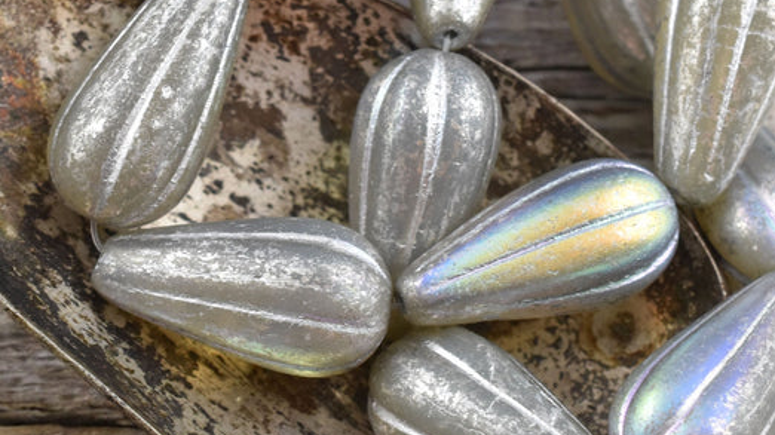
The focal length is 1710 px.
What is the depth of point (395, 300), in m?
0.124
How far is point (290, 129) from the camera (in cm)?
13.7
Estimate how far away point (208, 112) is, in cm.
12.3
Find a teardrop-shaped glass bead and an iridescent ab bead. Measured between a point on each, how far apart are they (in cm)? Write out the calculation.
Teardrop-shaped glass bead: at (256, 290), depth: about 11.8 cm
Iridescent ab bead: at (547, 248), depth: about 12.3 cm
Offset across the image: about 2.1 cm
Depth offset = 12.3 - 11.8 = 0.5 cm
Distance = sqrt(offset across the image^2 + depth offset^2) = sqrt(2.1^2 + 0.5^2) = 2.2 cm
